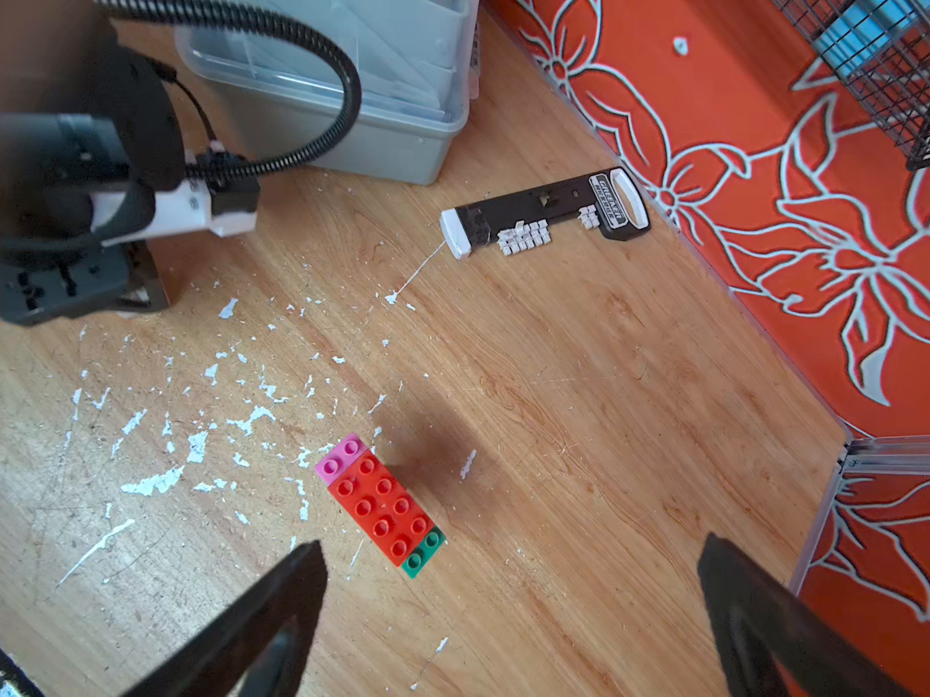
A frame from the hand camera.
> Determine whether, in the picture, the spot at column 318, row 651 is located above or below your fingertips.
below
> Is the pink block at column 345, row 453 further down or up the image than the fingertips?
up
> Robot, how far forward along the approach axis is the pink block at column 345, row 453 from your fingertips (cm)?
13.9 centimetres
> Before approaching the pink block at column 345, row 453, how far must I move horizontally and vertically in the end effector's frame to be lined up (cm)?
left: 11.5 centimetres / down: 9.3 centimetres
